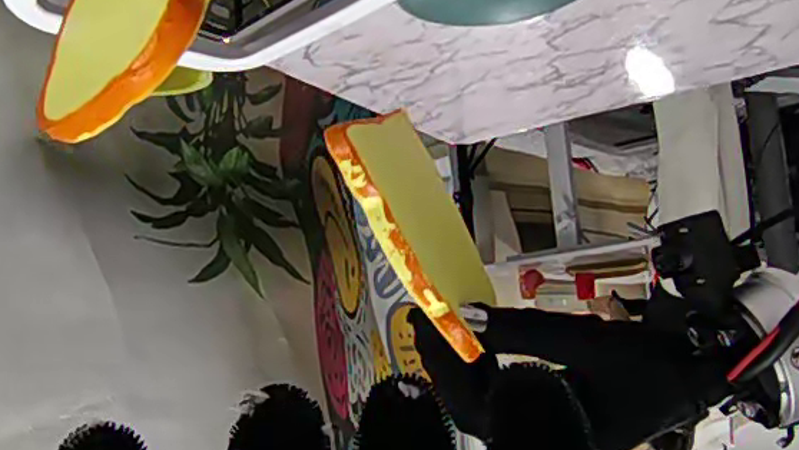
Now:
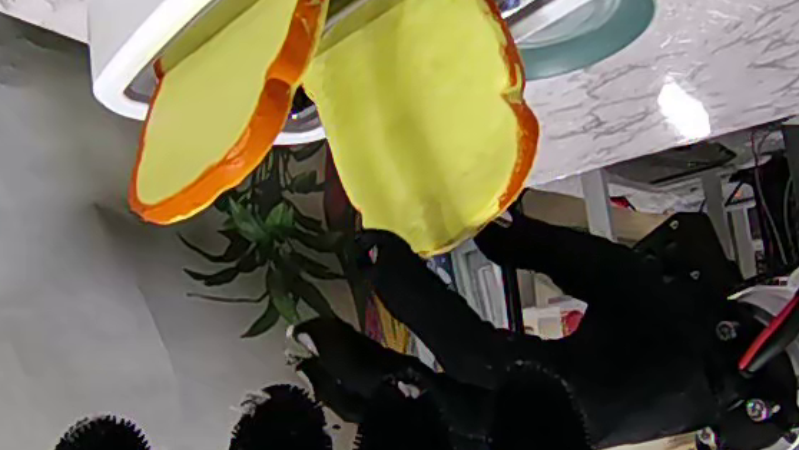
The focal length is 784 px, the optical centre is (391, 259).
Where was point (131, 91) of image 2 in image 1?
[44, 0]
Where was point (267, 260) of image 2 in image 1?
[218, 204]
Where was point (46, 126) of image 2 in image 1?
out of view
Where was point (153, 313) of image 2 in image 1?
[97, 254]
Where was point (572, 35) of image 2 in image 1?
out of view
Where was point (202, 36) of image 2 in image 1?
out of view
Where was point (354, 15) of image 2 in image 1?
out of view
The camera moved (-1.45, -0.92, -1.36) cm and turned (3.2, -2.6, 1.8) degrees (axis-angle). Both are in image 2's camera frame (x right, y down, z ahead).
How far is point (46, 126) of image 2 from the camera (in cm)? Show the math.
In image 1: out of view, so can't triangulate
Estimated depth: about 92.5 cm
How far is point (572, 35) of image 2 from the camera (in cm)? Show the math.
In image 1: out of view, so can't triangulate
Estimated depth: about 68.1 cm
